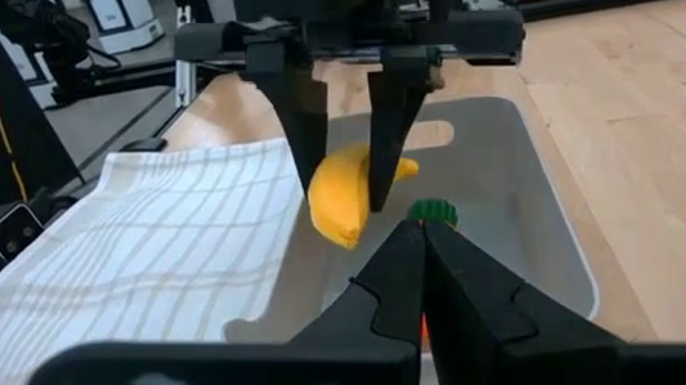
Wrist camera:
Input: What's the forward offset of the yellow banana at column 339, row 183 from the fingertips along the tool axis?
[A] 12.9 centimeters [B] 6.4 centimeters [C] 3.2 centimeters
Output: A
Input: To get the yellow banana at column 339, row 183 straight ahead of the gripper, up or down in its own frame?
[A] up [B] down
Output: B
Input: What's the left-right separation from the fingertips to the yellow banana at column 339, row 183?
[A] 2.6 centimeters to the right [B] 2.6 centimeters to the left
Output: B
